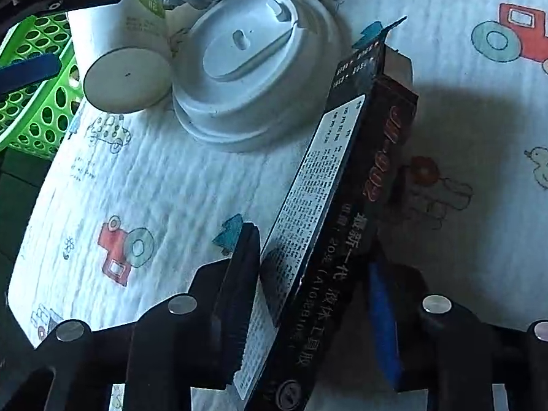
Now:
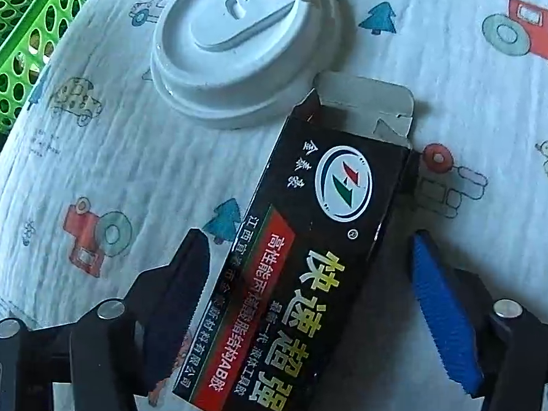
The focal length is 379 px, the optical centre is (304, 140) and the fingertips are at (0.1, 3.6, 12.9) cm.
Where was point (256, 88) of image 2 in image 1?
[259, 113]
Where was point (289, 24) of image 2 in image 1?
[287, 50]
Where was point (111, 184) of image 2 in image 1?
[138, 204]
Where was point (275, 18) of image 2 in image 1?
[276, 46]
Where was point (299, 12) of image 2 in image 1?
[295, 39]
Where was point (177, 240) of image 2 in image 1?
[192, 251]
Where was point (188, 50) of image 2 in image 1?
[201, 81]
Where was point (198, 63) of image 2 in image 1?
[210, 93]
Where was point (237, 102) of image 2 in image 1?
[243, 127]
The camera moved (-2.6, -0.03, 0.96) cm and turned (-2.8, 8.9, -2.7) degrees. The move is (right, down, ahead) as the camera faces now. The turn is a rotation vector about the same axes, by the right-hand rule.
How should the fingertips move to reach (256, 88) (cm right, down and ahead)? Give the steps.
In image 1: (259, 113)
Lens distortion: small
Without the rotation = (259, 113) rotated by (2.8, -8.9, 2.7) degrees = (199, 90)
Shift in x = 199 - 256 = -57 px
Pixels from centre = 199 - 304 = -105 px
Depth = (focal length * move right - pixels from centre * move ahead) / shift = (379 * (-2.6) - (-105) * 0.96) / (-57) = (-985.4 - (-100.8)) / (-57) = -884.6 / (-57) = 15.5 cm
Right of the camera = (x - centre x) * depth / focal length = (256 - 304) * 15.5 / 379 = -2.0 cm
Down from the camera = (y - centre y) * depth / focal length = (88 - 140) * 15.5 / 379 = -2.1 cm
From the fingertips = (right, down, depth) - fingertips = (-2.0, -2.1, 15.5) - (0.1, 3.6, 12.9) = (-2.1, -5.7, 2.6) cm
Would closing now pinch that exact spot? no
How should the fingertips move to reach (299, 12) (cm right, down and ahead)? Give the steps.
In image 1: (295, 39)
Lens distortion: small
Without the rotation = (295, 39) rotated by (2.8, -8.9, 2.7) degrees = (240, 15)
Shift in x = 240 - 299 = -59 px
Pixels from centre = 240 - 304 = -64 px
Depth = (focal length * move right - pixels from centre * move ahead) / shift = (379 * (-2.6) - (-64) * 0.96) / (-59) = (-985.4 - (-61.44)) / (-59) = -923.96 / (-59) = 15.7 cm
Right of the camera: about -0.2 cm
Down from the camera: about -5.5 cm
From the fingertips = (right, down, depth) - fingertips = (-0.2, -5.5, 15.7) - (0.1, 3.6, 12.9) = (-0.3, -9.1, 2.8) cm
Would closing now pinch that exact spot? no
